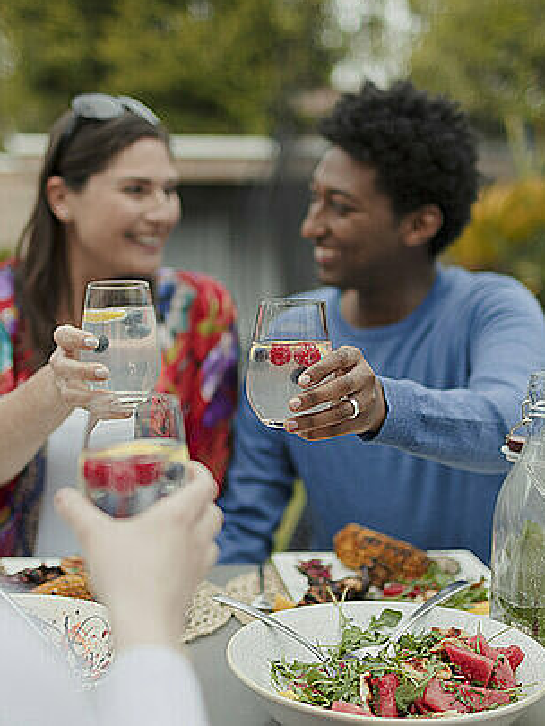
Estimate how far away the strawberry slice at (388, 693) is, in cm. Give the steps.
Edges: (387, 674), (387, 717)
Real span ≈ 4.3 cm
Apparent span = 717 - 674 = 43 px
Focal length ≈ 1000 px
Distance from the camera = focal length * real span / apparent span = 1000 * 4.3 / 43 = 100.0 cm
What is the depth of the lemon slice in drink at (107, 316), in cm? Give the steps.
Edges: (83, 318), (127, 314)
Real span ≈ 5.8 cm
Apparent span = sqrt((127 - 83)^2 + (318 - 314)^2) = 44 px
Distance from the camera = focal length * real span / apparent span = 1000 * 5.8 / 44 = 131.8 cm
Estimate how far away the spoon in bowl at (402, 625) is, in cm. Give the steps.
Edges: (357, 660), (469, 582)
Real span ≈ 16.4 cm
Apparent span = sqrt((469 - 357)^2 + (660 - 582)^2) = 136 px
Distance from the camera = focal length * real span / apparent span = 1000 * 16.4 / 136 = 120.6 cm
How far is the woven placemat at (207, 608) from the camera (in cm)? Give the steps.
Edges: (214, 584), (188, 643)
Real span ≈ 8.7 cm
Apparent span = sqrt((214 - 188)^2 + (643 - 584)^2) = 64 px
Distance from the camera = focal length * real span / apparent span = 1000 * 8.7 / 64 = 135.9 cm
